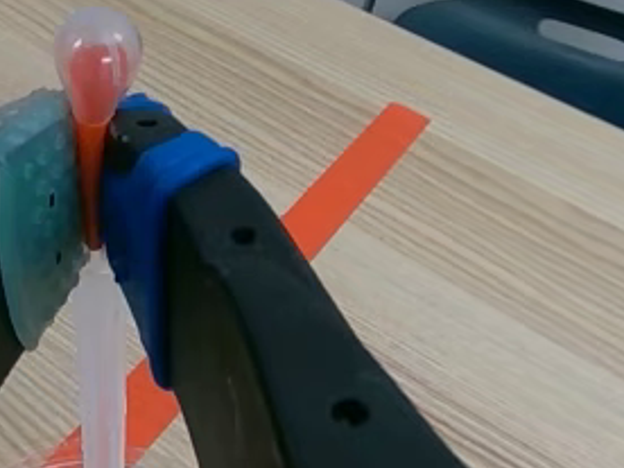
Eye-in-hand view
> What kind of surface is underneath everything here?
It's a light tabletop with a wood-grain pattern.
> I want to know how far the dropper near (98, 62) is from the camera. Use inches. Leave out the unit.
4.3
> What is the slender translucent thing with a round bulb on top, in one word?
Dropper
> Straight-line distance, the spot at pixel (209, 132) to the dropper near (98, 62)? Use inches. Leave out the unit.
10.4
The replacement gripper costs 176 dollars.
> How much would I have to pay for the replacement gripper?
The replacement gripper costs 176 dollars.
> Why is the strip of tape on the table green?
It's actually orange-red, not green.
